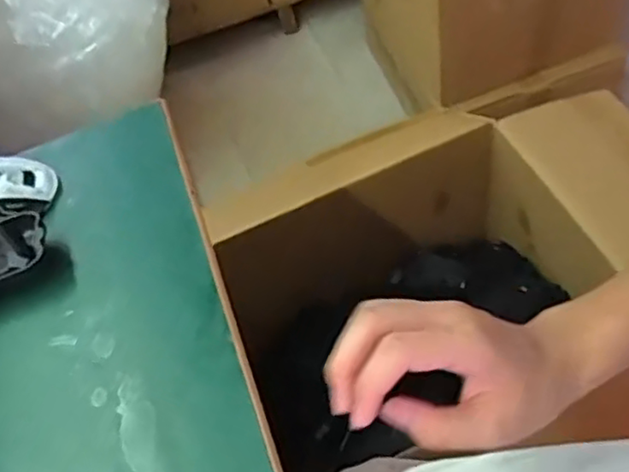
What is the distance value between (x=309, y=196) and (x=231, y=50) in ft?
2.849

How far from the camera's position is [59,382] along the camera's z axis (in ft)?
1.408

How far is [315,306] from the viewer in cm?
101.6

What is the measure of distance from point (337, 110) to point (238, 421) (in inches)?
55.71

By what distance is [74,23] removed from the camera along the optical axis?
3.342 feet

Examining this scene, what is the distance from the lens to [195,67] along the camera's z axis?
5.393ft

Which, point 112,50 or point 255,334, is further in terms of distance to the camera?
point 112,50

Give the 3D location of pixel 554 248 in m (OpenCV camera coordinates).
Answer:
(0.344, 0.018, 0.966)

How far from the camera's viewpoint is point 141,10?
1068mm

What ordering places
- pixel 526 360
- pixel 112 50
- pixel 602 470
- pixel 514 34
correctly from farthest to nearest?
pixel 514 34
pixel 112 50
pixel 602 470
pixel 526 360

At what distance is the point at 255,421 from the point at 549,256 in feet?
2.312

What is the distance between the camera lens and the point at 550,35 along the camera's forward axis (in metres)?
1.358

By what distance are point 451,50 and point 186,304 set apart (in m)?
0.977

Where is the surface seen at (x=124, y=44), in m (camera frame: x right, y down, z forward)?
(-0.309, -0.311, 1.090)

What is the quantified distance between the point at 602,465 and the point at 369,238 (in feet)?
1.952

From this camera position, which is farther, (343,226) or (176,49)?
(176,49)

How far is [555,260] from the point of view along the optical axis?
976 millimetres

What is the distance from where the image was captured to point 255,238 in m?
0.932

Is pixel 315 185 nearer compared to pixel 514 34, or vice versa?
pixel 315 185

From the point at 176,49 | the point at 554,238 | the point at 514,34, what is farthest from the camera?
the point at 176,49

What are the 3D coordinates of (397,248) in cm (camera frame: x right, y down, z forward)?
(13.3, 2.0, 107.6)

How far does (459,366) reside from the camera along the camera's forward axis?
34.9 centimetres

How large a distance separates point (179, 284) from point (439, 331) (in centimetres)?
19.5
